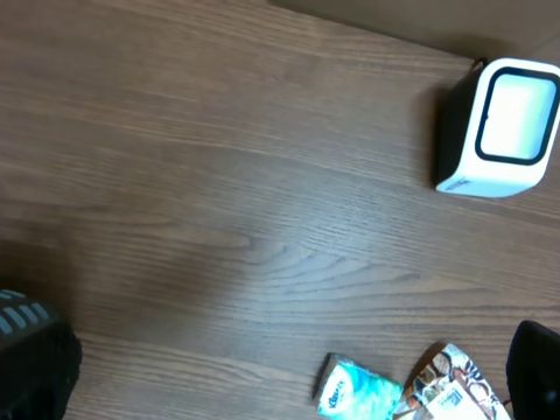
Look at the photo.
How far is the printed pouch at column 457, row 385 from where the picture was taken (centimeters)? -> 37.5 cm.
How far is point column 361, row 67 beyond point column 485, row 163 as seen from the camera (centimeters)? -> 6.2 cm.
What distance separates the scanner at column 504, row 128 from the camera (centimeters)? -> 35.5 cm.
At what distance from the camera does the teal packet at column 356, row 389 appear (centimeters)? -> 36.1 cm.
